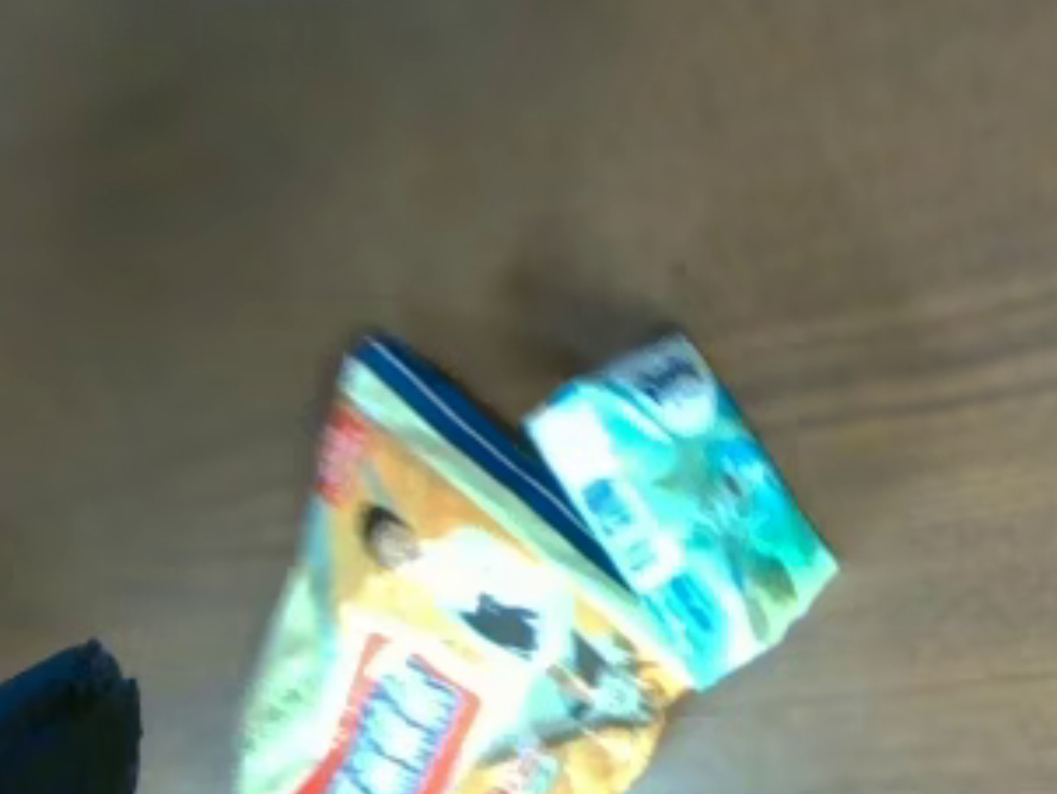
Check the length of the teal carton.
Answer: 8.2 centimeters
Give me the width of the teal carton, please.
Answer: 4.7 centimeters
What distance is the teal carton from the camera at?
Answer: 28.7 centimeters
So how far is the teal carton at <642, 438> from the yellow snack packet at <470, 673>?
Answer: 9.1 centimeters
